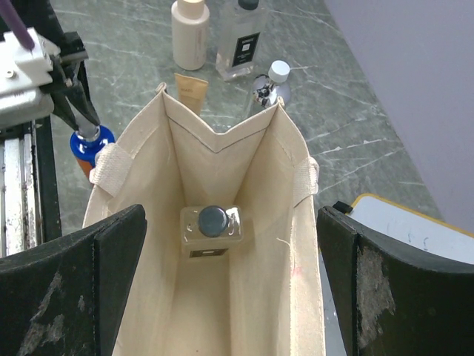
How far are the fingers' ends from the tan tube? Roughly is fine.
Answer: 36 centimeters.
